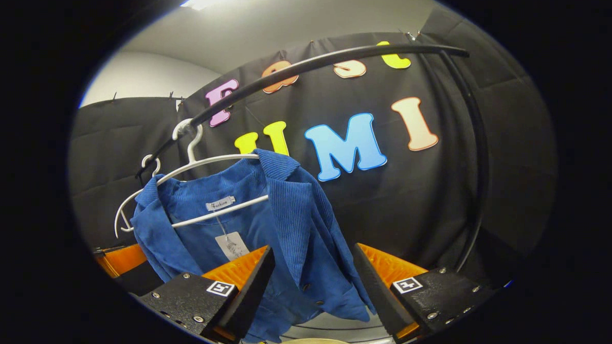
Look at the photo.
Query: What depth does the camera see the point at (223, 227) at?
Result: 28.3 centimeters
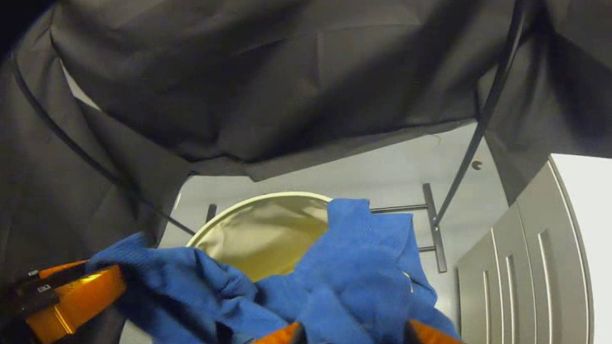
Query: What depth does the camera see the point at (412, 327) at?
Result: 11.5 centimeters
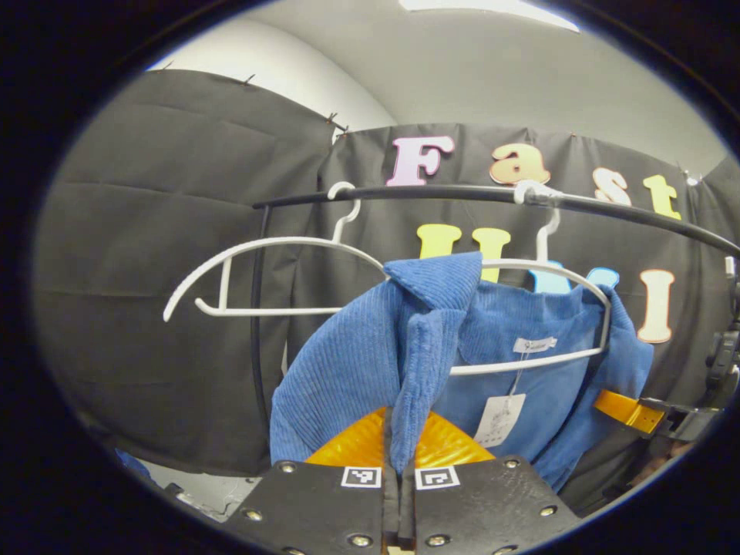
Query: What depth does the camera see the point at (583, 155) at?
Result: 60.7 centimeters
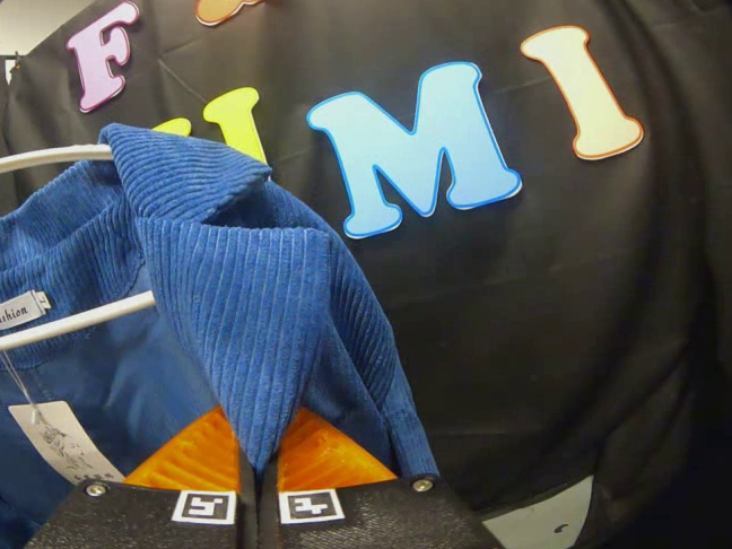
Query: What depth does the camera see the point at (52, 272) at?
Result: 14.1 centimeters
